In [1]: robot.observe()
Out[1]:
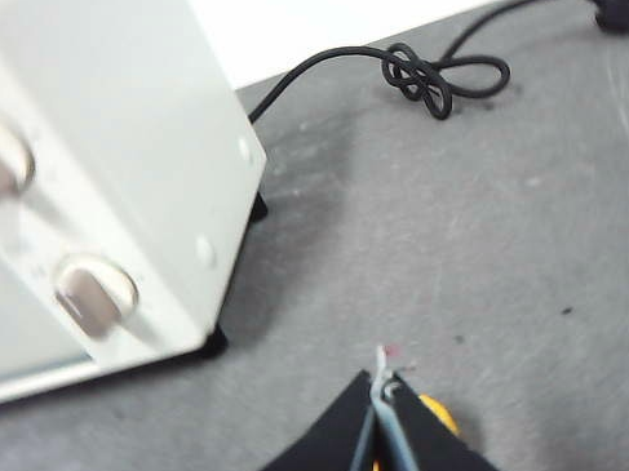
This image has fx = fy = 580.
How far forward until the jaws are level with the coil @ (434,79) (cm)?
39.7 centimetres

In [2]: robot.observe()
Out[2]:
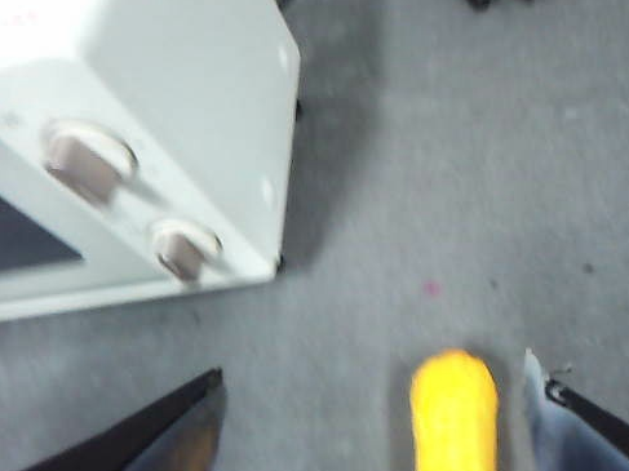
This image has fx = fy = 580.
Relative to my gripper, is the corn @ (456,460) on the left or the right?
right

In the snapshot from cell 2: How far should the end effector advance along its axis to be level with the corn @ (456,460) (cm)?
11.7 centimetres

